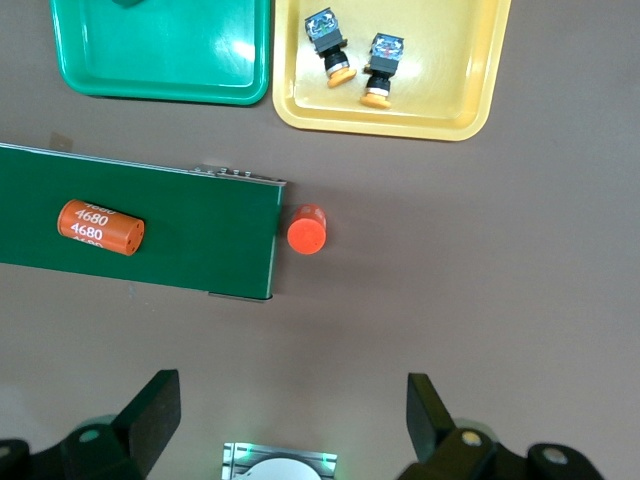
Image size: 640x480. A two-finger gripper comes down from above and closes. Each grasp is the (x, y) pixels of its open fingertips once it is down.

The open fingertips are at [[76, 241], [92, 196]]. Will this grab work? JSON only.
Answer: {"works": true}

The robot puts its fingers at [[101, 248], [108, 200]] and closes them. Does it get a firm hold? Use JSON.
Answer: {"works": true}

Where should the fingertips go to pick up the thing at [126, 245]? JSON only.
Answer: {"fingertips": [[98, 195], [98, 250]]}

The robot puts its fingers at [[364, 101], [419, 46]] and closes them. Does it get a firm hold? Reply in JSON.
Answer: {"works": false, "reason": "slips"}

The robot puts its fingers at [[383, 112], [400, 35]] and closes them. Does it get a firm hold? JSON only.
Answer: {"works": true}

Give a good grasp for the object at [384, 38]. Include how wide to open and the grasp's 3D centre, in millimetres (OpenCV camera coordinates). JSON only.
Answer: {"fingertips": [[378, 111], [396, 34]], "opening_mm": 90, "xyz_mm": [80, -207, 476]}

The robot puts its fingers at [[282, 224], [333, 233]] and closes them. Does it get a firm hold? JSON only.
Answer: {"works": true}

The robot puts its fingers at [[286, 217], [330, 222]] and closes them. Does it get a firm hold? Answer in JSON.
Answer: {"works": true}

